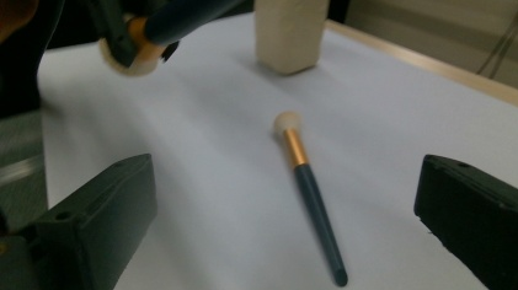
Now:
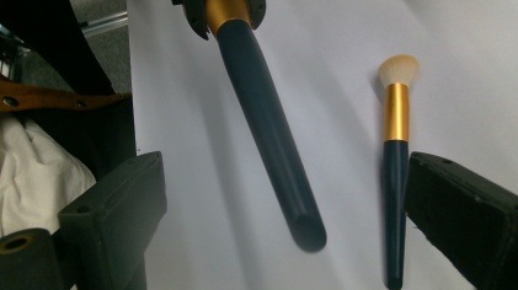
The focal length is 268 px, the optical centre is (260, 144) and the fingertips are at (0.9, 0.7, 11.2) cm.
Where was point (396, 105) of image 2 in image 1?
[293, 142]
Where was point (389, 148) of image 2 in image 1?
[299, 171]
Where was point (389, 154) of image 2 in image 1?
[300, 175]
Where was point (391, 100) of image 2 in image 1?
[288, 139]
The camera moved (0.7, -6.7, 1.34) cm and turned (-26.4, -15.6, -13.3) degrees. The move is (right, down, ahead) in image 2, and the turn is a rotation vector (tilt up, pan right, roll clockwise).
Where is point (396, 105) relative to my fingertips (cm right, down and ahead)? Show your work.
Same point in image 1: (293, 142)
Lens distortion: small
Without the rotation = (293, 142) rotated by (26.4, 15.6, 13.3) degrees = (397, 23)
Parallax in y = 23 − 105 = -82 px
Pixels from centre = 23 − 144 = -121 px
Depth = (focal length × move down − pixels from centre × move ahead) / parallax = (268 × (-6.7) − (-121) × 1.34) / (-82) = (-1795.6 − (-162.14)) / (-82) = -1633.46 / (-82) = 19.9 cm
Right of the camera ≈ 10.2 cm
Down from the camera ≈ -3.0 cm
From the fingertips = (right, down, depth) − fingertips = (10.2, -3.0, 19.9) − (0.9, 0.7, 11.2) = (9.3, -3.7, 8.7) cm
Between the fingers? no
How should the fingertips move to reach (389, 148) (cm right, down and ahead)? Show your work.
Same point in image 1: (299, 171)
Lens distortion: small
Without the rotation = (299, 171) rotated by (26.4, 15.6, 13.3) degrees = (391, 60)
Parallax in y = 60 − 148 = -88 px
Pixels from centre = 60 − 144 = -84 px
Depth = (focal length × move down − pixels from centre × move ahead) / parallax = (268 × (-6.7) − (-84) × 1.34) / (-88) = (-1795.6 − (-112.56)) / (-88) = -1683.04 / (-88) = 19.1 cm
Right of the camera = (x − centre x) × depth / focal length = (389 − 260) × 19.1 / 268 = 9.2 cm
Down from the camera = (y − centre y) × depth / focal length = (148 − 144) × 19.1 / 268 = 0.3 cm
From the fingertips = (right, down, depth) − fingertips = (9.2, 0.3, 19.1) − (0.9, 0.7, 11.2) = (8.3, -0.4, 7.9) cm
Between the fingers? no
